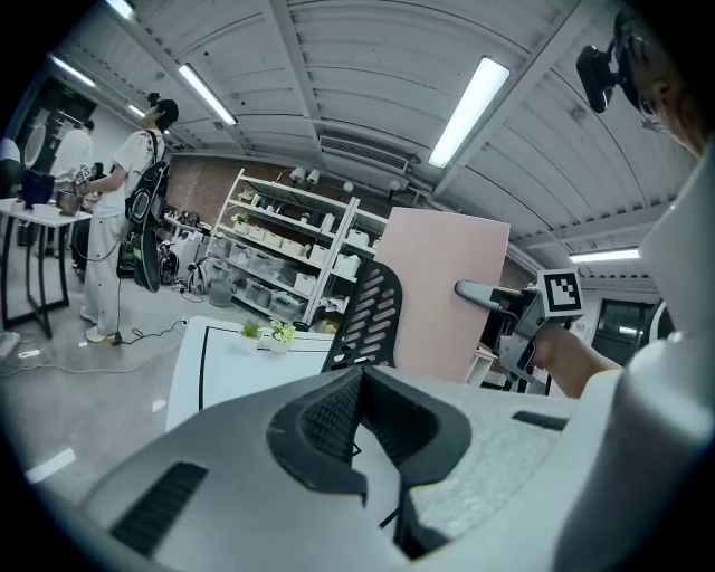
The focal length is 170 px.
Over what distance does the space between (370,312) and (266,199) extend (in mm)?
3000

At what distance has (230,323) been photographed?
0.423 m

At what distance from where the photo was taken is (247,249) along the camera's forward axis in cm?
213.9

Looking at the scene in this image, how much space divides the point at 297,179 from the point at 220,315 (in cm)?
224.6

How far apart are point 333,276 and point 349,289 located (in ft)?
1.112

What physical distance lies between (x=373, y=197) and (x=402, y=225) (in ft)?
9.283

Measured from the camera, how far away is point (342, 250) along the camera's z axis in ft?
8.748

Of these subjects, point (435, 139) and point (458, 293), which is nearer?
point (458, 293)

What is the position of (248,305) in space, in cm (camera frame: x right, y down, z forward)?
(-178.9, 34.2, 242.7)

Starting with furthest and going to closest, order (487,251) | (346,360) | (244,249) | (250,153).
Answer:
(250,153), (244,249), (346,360), (487,251)

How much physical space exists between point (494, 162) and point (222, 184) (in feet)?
16.670

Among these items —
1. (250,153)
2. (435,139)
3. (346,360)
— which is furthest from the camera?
(250,153)

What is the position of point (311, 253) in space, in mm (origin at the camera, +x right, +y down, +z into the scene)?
(-679, -441, 2292)

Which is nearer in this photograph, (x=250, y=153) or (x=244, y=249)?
(x=244, y=249)

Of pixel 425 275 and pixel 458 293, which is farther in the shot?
pixel 425 275

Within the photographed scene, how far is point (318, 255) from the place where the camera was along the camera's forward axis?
217.4cm

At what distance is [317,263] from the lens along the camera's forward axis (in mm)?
2175

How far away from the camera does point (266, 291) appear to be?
2152 millimetres

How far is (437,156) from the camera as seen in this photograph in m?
1.434

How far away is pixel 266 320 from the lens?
2.282m

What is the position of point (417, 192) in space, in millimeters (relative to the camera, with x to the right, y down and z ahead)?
(883, -1407, 2326)

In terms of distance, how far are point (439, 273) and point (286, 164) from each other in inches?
149.82

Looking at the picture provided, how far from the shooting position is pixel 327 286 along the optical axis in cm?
271.3
